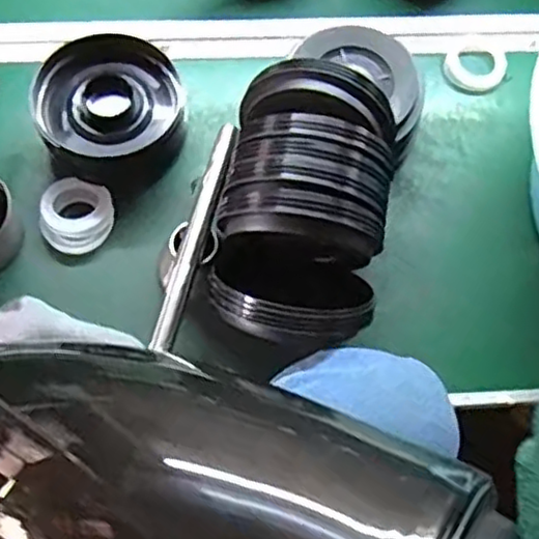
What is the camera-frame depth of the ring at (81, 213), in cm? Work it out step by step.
Opposite edges: (75, 177), (75, 257)
Physical size parallel to the image plane ~ 6.7 cm
Size in pixels = 257 - 177 = 80 px
Focal length ~ 710 px
Depth = focal length * physical size / size in pixels = 710 * 6.7 / 80 = 59.5 cm
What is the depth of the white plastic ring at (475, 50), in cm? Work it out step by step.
Opposite edges: (442, 66), (507, 66)
Physical size parallel to the image plane ~ 6.4 cm
Size in pixels = 507 - 442 = 65 px
Depth = focal length * physical size / size in pixels = 710 * 6.4 / 65 = 69.9 cm
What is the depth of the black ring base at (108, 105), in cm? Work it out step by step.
Opposite edges: (117, 34), (117, 196)
Physical size parallel to the image plane ~ 14.0 cm
Size in pixels = 196 - 34 = 162 px
Depth = focal length * physical size / size in pixels = 710 * 14.0 / 162 = 61.4 cm
